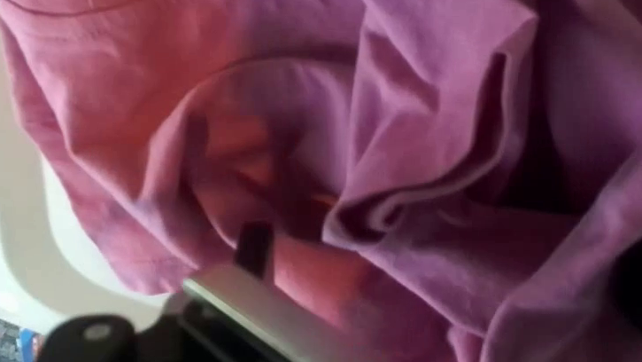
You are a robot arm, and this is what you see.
The depth of point [34, 81] minus the depth of point [480, 154] comes out to 6 cm.
Relative to the camera, point [579, 90] sits at a depth of 14 cm.
Point [537, 18] has a depth from the camera of 13 cm.
The z-distance from the camera to point [229, 197] is 19 cm.
The actual distance between point [59, 7] and point [537, 18] is close to 13 cm.
Of point [445, 123] and point [59, 7], the one sitting further away is point [59, 7].
Taking depth into account, point [480, 154] and point [229, 197] are 8 cm apart.
